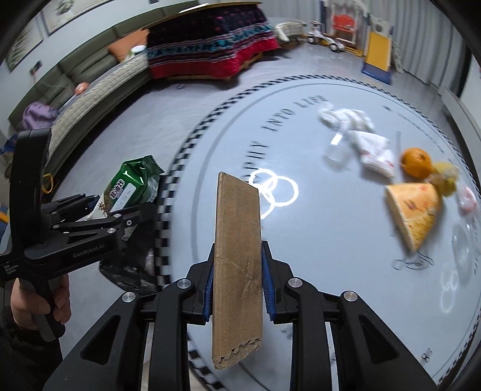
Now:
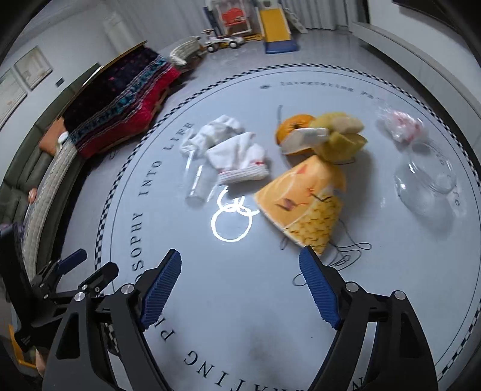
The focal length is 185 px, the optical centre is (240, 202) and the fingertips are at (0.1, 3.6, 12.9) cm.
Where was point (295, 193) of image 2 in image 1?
[417, 200]
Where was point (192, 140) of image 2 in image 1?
[333, 113]
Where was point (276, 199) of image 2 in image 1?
[404, 197]
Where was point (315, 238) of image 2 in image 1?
[417, 238]
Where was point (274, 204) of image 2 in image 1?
[402, 200]
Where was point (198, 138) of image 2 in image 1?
[341, 115]
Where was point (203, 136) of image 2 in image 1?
[348, 117]
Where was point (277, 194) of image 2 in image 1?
[406, 194]
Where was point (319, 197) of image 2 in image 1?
[429, 212]
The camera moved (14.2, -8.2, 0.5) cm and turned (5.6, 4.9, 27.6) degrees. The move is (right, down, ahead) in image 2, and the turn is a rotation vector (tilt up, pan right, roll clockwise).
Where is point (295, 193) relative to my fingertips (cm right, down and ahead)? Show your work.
In image 1: (417, 200)
Lens distortion: too large to triangulate
Depth ≈ 17.8 cm
Right of the camera ≈ 5.5 cm
Down from the camera ≈ -0.9 cm
Offset = (right, down, depth) - fingertips = (5.5, -0.9, 17.8) - (0.1, 3.6, 12.9) = (5.4, -4.5, 4.9) cm
Between the fingers? no
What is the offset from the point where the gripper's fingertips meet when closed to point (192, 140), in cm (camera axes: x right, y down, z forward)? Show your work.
In image 1: (333, 113)
Lens distortion: too large to triangulate
Depth ≈ 29.5 cm
Right of the camera ≈ -8.2 cm
Down from the camera ≈ -10.7 cm
Offset = (right, down, depth) - fingertips = (-8.2, -10.7, 29.5) - (0.1, 3.6, 12.9) = (-8.3, -14.3, 16.6) cm
Between the fingers? no
